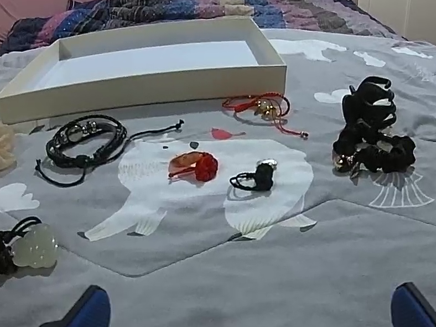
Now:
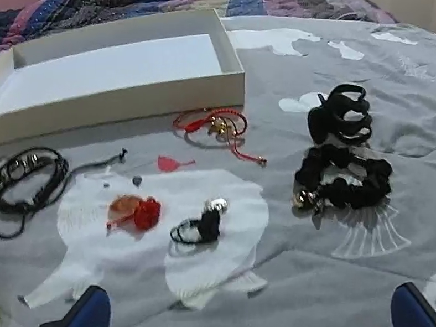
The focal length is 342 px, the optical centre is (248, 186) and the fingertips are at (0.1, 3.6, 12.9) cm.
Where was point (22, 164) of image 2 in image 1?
[81, 128]
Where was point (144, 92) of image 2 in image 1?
[195, 76]
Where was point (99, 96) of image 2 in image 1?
[154, 77]
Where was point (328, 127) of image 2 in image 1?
[359, 113]
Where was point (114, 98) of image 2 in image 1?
[168, 80]
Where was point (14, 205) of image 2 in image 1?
[75, 159]
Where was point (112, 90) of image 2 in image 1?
[166, 72]
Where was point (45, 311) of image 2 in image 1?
[107, 243]
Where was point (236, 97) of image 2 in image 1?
[278, 86]
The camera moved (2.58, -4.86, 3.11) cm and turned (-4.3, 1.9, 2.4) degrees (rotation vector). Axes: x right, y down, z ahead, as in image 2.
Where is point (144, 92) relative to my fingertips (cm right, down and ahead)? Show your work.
Same point in image 1: (195, 76)
Lens distortion: small
Corrected for the turn = (195, 76) rotated by (4.3, -1.9, -2.4) degrees = (176, 49)
Parallax in y = 49 − 92 = -43 px
Pixels from centre = 49 − 186 = -137 px
Depth = (focal length × move down − pixels from centre × move ahead) ÷ parallax = (342 × (-4.86) − (-137) × 3.11) ÷ (-43) = (-1662.12 − (-426.07)) ÷ (-43) = -1236.05 ÷ (-43) = 28.7 cm
Right of the camera ≈ -9.3 cm
Down from the camera ≈ -8.3 cm
Offset = (right, down, depth) − fingertips = (-9.3, -8.3, 28.7) − (0.1, 3.6, 12.9) = (-9.4, -11.9, 15.8) cm
Is that point where the fingertips would close? no
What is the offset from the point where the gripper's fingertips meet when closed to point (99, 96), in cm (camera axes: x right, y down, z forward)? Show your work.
Same point in image 1: (154, 77)
Lens distortion: large, but it has little effect on this depth
Corrected for the turn = (154, 77) rotated by (4.3, -1.9, -2.4) degrees = (134, 51)
Parallax in y = 51 − 96 = -45 px
Pixels from centre = 51 − 186 = -135 px
Depth = (focal length × move down − pixels from centre × move ahead) ÷ parallax = (342 × (-4.86) − (-135) × 3.11) ÷ (-45) = (-1662.12 − (-419.85)) ÷ (-45) = -1242.27 ÷ (-45) = 27.6 cm
Right of the camera ≈ -13.2 cm
Down from the camera ≈ -8.0 cm
Offset = (right, down, depth) − fingertips = (-13.2, -8.0, 27.6) − (0.1, 3.6, 12.9) = (-13.3, -11.6, 14.7) cm
Is that point where the fingertips would close? no
